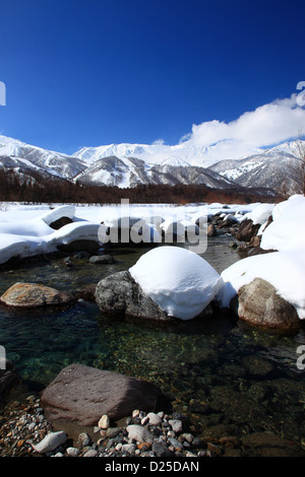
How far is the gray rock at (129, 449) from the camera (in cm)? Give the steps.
Endpoints: (121, 449), (135, 449)
Physical span ≈ 14.0 cm
Span in the image = 135 - 121 = 14 px
Focal length ≈ 250 px
Distance from the camera = focal length * physical span / span in the image = 250 * 14.0 / 14 = 250.0 cm
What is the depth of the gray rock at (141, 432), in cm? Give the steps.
Endpoints: (126, 429), (153, 437)
Physical span ≈ 29.0 cm
Span in the image = sqrt((153 - 126)^2 + (437 - 429)^2) = 28 px
Distance from the camera = focal length * physical span / span in the image = 250 * 29.0 / 28 = 258.9 cm
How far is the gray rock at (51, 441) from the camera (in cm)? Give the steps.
Endpoints: (36, 452), (64, 432)
Physical span ≈ 34.1 cm
Span in the image = sqrt((64 - 36)^2 + (452 - 432)^2) = 34 px
Distance from the camera = focal length * physical span / span in the image = 250 * 34.1 / 34 = 250.7 cm
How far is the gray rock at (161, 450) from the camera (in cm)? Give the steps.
Endpoints: (153, 451), (170, 451)
Physical span ≈ 17.0 cm
Span in the image = 170 - 153 = 17 px
Distance from the camera = focal length * physical span / span in the image = 250 * 17.0 / 17 = 250.0 cm
